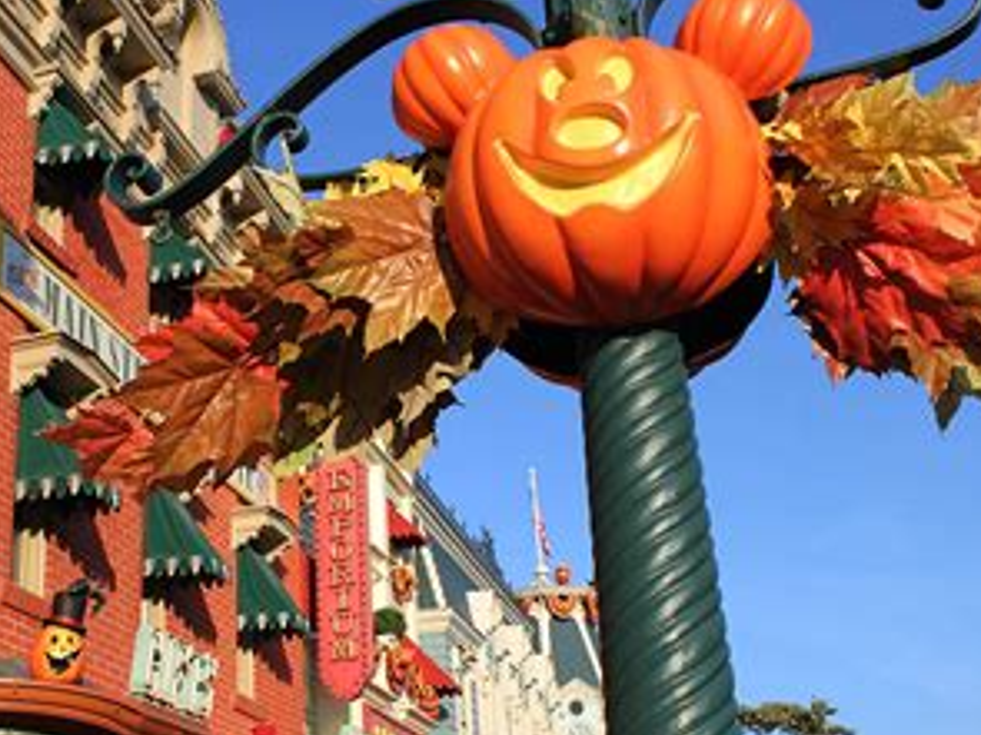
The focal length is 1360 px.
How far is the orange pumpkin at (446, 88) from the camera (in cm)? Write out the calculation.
Edges: (483, 27), (403, 133)
True size: about 29.4 cm
Apparent size = sqrt((483 - 403)^2 + (133 - 27)^2) = 133 px
Distance = focal length * true size / apparent size = 1360 * 29.4 / 133 = 300.6 cm
